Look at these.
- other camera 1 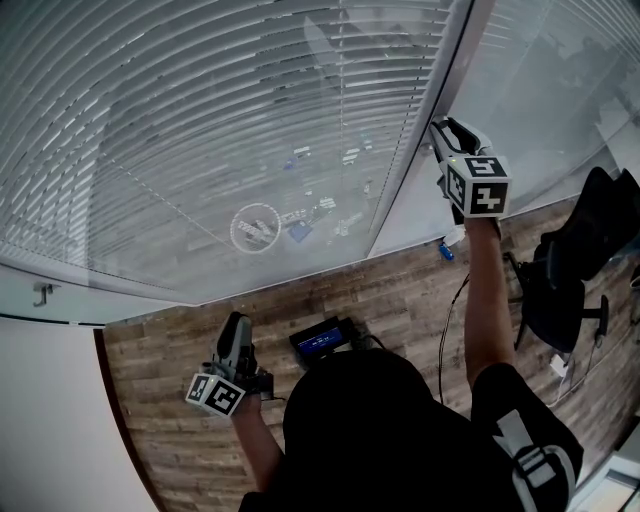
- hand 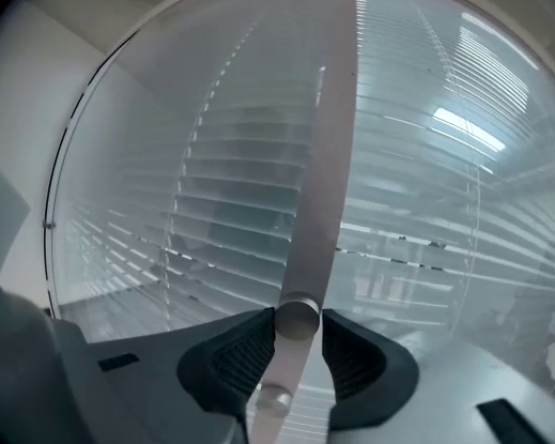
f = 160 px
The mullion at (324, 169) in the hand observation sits 10.4 cm from the camera.
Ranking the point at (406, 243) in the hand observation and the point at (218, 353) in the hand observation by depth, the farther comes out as the point at (406, 243) in the hand observation.
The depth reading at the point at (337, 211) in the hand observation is 10.2 cm.
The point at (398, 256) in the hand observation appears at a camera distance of 12.0 cm.
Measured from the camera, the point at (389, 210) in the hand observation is 12.3 cm away.
